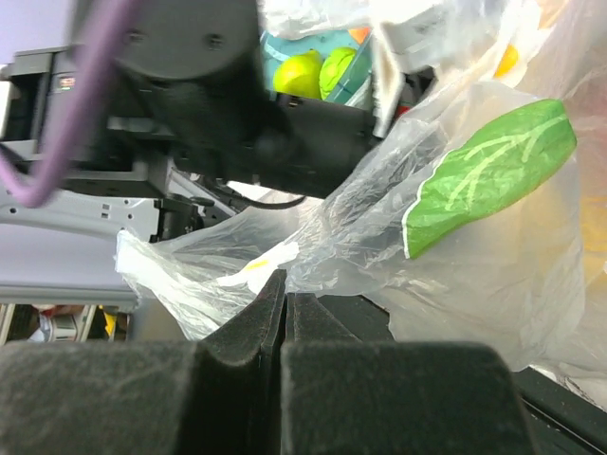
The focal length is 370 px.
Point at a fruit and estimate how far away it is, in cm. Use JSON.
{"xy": [340, 59], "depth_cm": 40.5}
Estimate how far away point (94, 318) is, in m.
2.148
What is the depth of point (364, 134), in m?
0.190
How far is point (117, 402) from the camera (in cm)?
3.1
